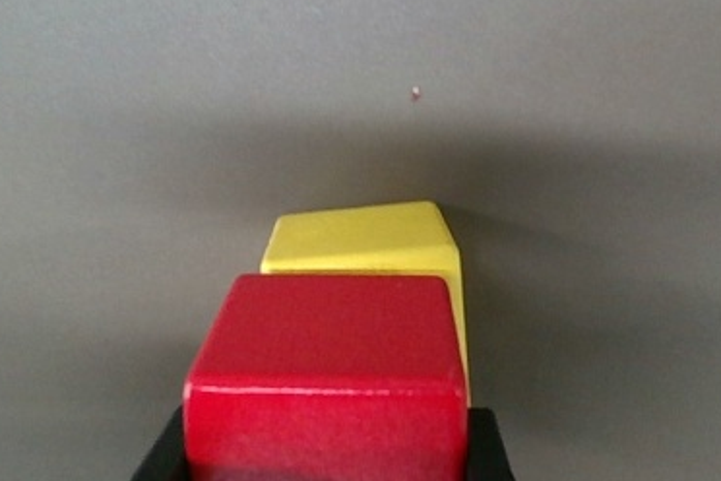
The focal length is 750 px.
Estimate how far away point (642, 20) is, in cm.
22.6
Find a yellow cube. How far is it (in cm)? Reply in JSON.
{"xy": [388, 237], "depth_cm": 20.5}
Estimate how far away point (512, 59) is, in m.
0.226
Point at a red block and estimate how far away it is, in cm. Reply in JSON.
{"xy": [324, 388], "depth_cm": 13.4}
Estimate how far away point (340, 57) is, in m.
0.223
